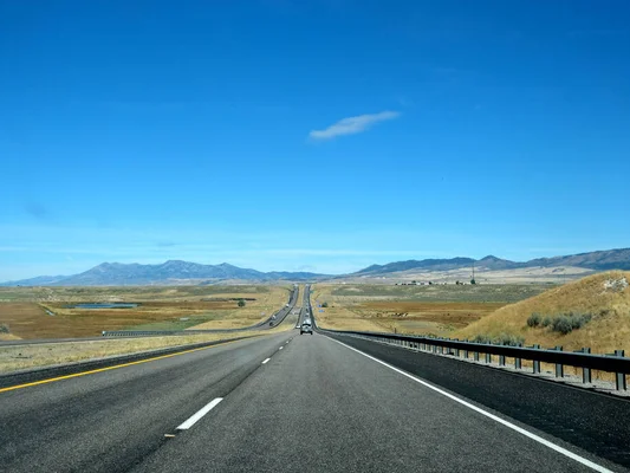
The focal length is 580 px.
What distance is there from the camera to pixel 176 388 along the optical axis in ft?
39.8

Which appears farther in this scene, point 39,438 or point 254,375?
point 254,375

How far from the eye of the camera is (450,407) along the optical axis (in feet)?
32.8

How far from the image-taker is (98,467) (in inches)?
222

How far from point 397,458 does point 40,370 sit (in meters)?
11.1

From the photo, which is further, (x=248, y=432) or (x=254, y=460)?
(x=248, y=432)

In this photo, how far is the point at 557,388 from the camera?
42.5ft

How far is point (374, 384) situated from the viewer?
13336 mm

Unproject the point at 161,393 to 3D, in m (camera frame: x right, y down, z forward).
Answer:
(-3.00, 3.06, 11.33)

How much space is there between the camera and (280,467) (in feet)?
19.2

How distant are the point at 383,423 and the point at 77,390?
6282 mm

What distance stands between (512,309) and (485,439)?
139ft

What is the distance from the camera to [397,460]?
622 cm

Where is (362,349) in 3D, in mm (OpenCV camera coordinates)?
(2429, 5817, 30105)

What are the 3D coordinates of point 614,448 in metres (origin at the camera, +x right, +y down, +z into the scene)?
(3.50, 2.49, 6.91)

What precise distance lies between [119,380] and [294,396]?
4645mm

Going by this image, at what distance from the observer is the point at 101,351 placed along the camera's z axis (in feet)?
84.9

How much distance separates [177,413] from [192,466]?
333cm

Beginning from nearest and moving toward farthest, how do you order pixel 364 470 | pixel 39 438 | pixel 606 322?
pixel 364 470
pixel 39 438
pixel 606 322

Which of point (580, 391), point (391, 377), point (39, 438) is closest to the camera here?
point (39, 438)

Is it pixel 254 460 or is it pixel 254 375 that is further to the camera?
pixel 254 375

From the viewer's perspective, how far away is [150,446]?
6.65 meters

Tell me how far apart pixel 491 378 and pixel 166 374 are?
27.6 ft
